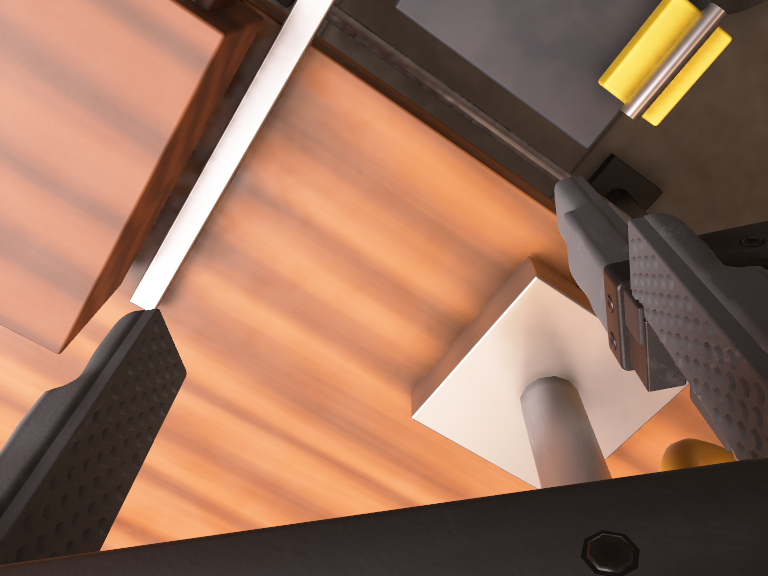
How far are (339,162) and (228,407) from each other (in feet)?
0.767

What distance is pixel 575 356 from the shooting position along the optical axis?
468 mm

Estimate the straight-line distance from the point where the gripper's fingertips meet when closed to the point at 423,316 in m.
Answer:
0.346

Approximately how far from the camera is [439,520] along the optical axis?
0.063 m

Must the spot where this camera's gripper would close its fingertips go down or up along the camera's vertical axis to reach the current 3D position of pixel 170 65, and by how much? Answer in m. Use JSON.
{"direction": "up", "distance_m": 0.110}

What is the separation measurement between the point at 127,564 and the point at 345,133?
391 millimetres

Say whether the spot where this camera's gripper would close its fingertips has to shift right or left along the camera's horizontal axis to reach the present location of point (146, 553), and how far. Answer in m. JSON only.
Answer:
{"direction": "left", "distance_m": 0.027}

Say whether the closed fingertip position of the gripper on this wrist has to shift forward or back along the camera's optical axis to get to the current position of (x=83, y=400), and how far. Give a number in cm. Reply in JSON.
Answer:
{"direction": "back", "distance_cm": 2.9}

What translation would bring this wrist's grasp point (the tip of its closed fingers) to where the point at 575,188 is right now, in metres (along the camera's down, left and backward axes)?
(-0.036, -0.061, -0.061)

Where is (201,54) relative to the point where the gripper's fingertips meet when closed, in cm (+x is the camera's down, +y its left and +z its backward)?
(-11.5, 8.9, -15.6)

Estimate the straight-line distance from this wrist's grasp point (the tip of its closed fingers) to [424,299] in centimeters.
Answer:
33.9

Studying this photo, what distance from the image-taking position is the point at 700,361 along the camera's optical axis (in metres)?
0.112

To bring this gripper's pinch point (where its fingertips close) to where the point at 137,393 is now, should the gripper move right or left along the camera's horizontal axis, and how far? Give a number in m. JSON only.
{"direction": "left", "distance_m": 0.054}

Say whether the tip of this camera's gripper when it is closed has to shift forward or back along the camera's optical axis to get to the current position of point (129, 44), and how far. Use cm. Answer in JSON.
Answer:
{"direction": "forward", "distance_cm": 15.5}

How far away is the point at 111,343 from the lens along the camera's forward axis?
0.463ft

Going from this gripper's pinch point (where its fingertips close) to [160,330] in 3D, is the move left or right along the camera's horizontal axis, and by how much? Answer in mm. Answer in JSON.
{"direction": "left", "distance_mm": 54}

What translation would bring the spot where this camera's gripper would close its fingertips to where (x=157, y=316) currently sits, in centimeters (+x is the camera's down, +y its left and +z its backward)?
(0.4, 5.5, 0.0)

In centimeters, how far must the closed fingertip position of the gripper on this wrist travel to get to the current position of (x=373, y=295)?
33.8

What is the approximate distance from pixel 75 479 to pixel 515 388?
40.3cm

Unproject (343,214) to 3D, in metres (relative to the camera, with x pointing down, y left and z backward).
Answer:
(-0.052, 0.029, -0.461)
